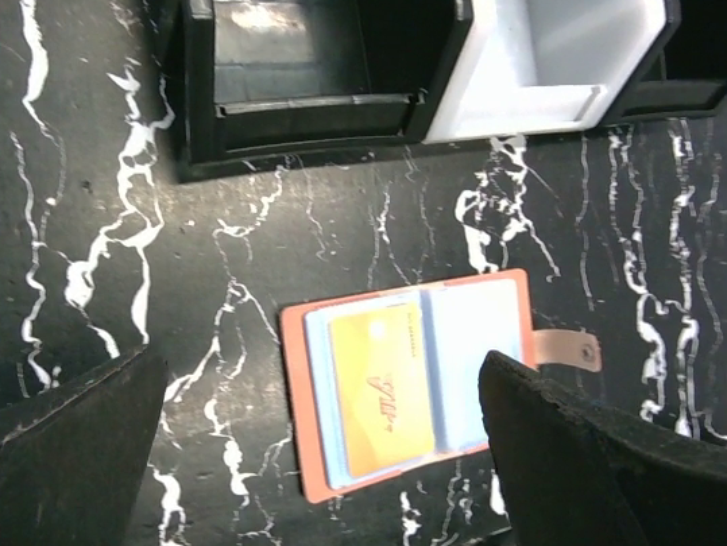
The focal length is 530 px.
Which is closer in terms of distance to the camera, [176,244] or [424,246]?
[176,244]

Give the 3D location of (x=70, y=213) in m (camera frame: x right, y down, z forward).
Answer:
(-0.130, -0.027, 0.227)

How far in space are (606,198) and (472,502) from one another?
22.1 centimetres

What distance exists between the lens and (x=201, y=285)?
0.25 meters

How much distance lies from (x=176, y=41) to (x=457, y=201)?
0.591 feet

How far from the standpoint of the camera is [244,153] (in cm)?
23.0

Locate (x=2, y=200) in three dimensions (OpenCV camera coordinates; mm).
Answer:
(-154, -31, 215)

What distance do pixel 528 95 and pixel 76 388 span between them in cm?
25.7

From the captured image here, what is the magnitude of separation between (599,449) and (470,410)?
0.23 metres

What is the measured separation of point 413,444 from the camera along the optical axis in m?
0.29

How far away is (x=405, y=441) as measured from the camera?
29.0cm

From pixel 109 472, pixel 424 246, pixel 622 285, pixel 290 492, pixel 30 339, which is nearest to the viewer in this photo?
pixel 109 472

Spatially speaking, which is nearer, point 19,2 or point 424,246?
point 19,2

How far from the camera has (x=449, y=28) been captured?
230mm

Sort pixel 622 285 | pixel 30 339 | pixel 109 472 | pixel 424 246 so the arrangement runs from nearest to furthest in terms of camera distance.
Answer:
pixel 109 472, pixel 30 339, pixel 424 246, pixel 622 285

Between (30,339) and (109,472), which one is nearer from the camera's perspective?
(109,472)

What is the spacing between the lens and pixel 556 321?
13.93 inches

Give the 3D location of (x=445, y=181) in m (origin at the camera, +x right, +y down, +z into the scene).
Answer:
(0.048, -0.053, 0.316)

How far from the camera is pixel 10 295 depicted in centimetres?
21.6

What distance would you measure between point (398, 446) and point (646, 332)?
0.22 meters

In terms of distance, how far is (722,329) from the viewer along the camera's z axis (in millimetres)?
431

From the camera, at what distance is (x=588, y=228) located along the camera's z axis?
1.205 ft

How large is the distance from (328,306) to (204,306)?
0.06 meters
